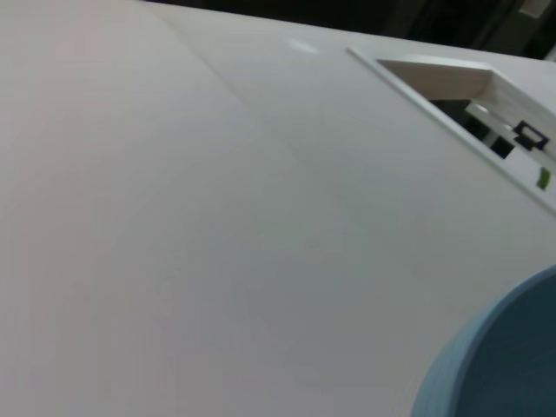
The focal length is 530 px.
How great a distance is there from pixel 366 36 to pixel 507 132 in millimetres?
892

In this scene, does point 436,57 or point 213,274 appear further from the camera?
point 436,57

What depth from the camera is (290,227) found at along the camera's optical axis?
0.732 m

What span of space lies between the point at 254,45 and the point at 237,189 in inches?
25.93

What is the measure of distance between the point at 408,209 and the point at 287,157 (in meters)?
0.229

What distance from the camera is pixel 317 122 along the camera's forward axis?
1.066 meters

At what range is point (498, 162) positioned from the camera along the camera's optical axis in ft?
4.245

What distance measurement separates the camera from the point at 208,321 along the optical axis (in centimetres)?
54.9

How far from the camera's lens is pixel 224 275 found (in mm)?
609

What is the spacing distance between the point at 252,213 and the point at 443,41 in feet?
16.804

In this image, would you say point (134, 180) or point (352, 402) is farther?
point (134, 180)

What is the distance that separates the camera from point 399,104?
53.67 inches

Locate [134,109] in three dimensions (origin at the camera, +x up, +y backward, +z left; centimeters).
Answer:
(16.1, -83.8, 21.7)

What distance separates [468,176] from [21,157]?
886mm

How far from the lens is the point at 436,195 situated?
100.6 cm

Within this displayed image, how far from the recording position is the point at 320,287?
65.5cm

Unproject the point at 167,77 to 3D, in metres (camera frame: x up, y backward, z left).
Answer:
(0.244, -0.973, 0.192)

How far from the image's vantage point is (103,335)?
493mm

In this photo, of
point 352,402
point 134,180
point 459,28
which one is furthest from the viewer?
point 459,28

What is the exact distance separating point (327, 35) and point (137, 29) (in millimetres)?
713

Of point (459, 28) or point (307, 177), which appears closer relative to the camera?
point (307, 177)

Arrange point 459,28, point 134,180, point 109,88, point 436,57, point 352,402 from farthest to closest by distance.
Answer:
point 459,28, point 436,57, point 109,88, point 134,180, point 352,402

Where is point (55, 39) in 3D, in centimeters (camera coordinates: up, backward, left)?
(29.7, -92.5, 37.5)
